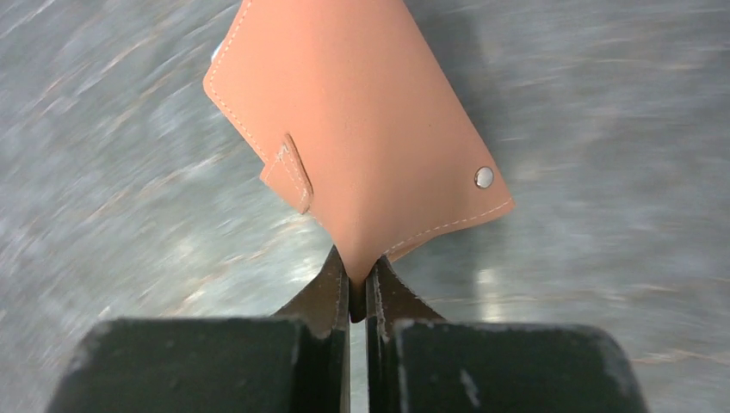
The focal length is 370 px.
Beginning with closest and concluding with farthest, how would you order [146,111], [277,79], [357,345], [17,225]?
[357,345]
[277,79]
[146,111]
[17,225]

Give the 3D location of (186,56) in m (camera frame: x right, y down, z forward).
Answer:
(-0.078, -0.067, 0.162)

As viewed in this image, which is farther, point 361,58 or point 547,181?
point 547,181

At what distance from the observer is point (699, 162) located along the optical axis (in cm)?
12.7

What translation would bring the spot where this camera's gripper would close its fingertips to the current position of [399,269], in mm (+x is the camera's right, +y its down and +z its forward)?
(17, 9, 6)

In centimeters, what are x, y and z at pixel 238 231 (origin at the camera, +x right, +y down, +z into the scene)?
(-5.7, 1.1, 16.9)

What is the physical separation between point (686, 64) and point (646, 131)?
0.024 m

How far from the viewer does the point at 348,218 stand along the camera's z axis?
11.4 centimetres

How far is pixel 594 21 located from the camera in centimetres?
12.8

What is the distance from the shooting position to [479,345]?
3.3cm

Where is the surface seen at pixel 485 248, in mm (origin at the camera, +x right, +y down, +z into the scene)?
(48, 16, 147)

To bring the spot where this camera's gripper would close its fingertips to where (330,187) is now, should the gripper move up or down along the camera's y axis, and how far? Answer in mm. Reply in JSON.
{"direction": "up", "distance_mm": 23}

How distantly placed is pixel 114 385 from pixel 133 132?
0.175 metres

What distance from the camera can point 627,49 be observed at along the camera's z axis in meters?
0.127

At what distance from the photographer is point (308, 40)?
10.9 centimetres

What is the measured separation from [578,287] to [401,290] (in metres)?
0.087

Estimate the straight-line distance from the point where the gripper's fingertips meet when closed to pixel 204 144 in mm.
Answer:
85

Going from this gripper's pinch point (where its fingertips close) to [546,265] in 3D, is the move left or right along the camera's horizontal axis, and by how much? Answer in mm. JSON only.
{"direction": "right", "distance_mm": 72}

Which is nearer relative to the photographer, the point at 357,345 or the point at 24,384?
the point at 357,345

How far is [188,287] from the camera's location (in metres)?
0.180

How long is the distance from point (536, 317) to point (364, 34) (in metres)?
0.122

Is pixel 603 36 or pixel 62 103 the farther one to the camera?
pixel 62 103

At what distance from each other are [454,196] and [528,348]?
0.287 feet

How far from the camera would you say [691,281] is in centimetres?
13.3

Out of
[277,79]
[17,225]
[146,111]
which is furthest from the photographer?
[17,225]

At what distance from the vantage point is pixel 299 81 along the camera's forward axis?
115mm
